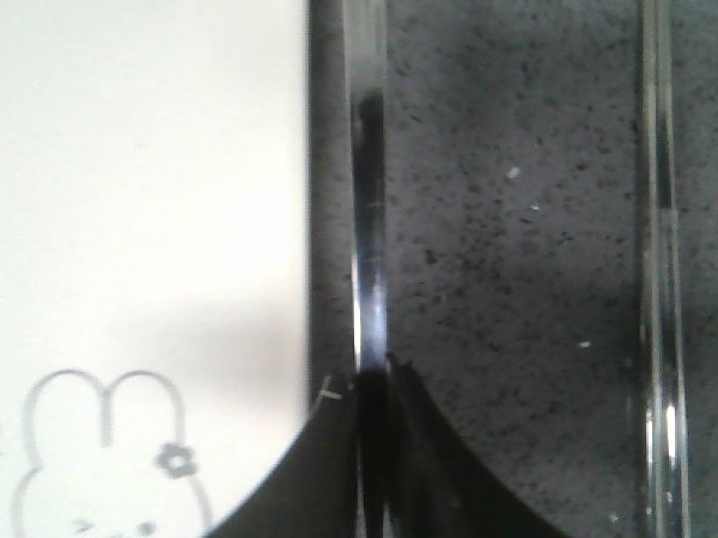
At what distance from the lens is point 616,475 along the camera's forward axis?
0.586ft

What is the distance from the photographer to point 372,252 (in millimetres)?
123

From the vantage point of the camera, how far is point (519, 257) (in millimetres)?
177

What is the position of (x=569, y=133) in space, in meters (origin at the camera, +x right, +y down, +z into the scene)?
(0.062, -0.040, 0.174)

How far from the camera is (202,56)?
173 mm

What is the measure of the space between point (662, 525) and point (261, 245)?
0.15 meters

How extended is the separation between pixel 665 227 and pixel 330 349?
10.5cm

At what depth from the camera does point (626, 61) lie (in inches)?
6.80

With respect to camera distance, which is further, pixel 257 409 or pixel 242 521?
pixel 257 409

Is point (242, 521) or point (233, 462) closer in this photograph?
point (242, 521)

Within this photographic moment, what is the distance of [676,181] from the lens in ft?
0.57

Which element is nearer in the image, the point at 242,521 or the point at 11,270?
the point at 242,521

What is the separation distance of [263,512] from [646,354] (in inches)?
5.67

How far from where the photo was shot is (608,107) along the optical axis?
0.570ft

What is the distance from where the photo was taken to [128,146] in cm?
17.6

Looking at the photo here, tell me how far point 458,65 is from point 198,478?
0.15 m

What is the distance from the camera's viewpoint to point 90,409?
0.591ft

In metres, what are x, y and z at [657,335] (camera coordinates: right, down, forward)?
(0.088, 0.020, 0.176)

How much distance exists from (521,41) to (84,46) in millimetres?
128

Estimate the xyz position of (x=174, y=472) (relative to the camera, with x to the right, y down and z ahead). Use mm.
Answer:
(-56, 61, 181)

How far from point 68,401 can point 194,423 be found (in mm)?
38
